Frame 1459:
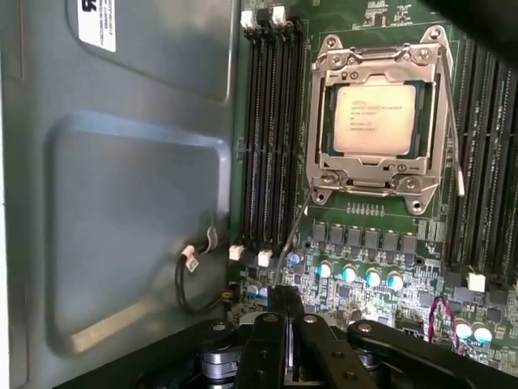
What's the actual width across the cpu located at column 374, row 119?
0.043 m.
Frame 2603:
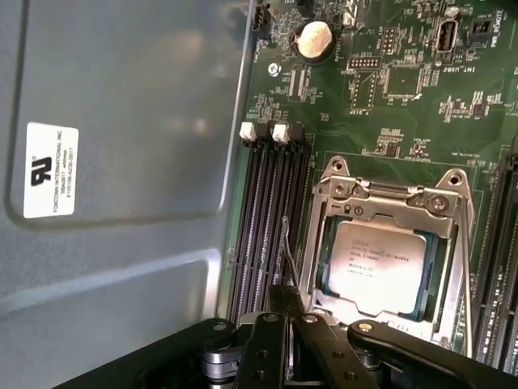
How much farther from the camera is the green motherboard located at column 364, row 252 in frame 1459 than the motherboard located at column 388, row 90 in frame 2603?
0.033 m.
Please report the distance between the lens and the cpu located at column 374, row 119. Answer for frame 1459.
0.178 m.
